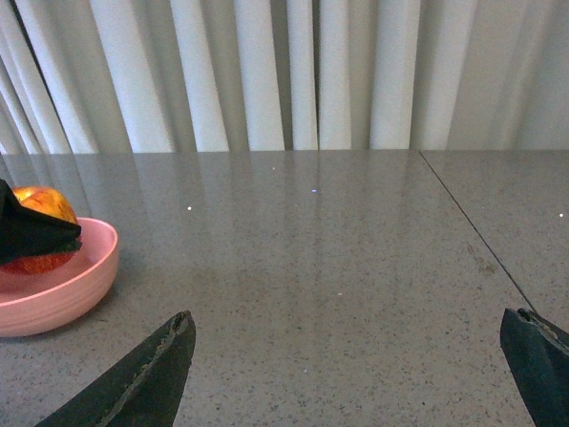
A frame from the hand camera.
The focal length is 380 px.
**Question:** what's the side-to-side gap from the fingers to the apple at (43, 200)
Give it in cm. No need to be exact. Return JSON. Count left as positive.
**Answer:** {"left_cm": 22}

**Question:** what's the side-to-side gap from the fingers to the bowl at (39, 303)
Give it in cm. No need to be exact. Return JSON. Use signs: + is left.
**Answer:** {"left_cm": 20}

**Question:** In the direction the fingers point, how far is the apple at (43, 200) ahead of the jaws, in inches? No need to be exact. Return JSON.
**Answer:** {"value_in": 8}

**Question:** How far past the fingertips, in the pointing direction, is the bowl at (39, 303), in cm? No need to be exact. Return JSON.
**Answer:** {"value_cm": 13}

